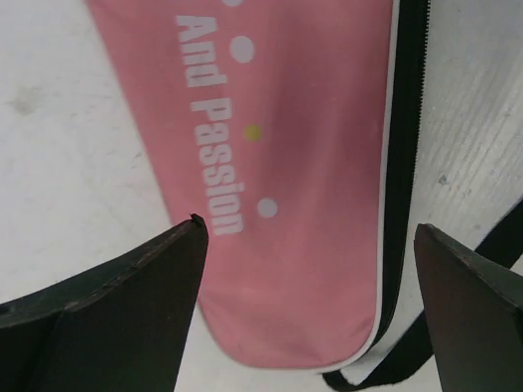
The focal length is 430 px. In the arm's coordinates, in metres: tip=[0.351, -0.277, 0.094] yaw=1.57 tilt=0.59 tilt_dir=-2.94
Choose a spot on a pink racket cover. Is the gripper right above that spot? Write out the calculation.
Pink racket cover: at (302, 137)
Spot straight below the gripper: (330, 178)
Offset right in the image ≈ -0.014 m
Offset up in the image ≈ 0.020 m
Image right, in the arm's axes = (cos(yaw), sin(yaw)) = (cos(1.57), sin(1.57)) = (0.001, 1.000)
Image up, in the arm's axes = (-sin(yaw), cos(yaw)) = (-1.000, 0.001)
Move = offset right · image right + offset up · image up = -0.014 · (0.001, 1.000) + 0.020 · (-1.000, 0.001) = (-0.020, -0.014) m
New position = tip + move = (0.351, -0.277) + (-0.020, -0.014) = (0.331, -0.291) m
Length of the move = √((-0.020)² + (-0.014)²) = 0.024 m
Lined up (within 0.02 m)? 0.024 ≥ 0.02, so no
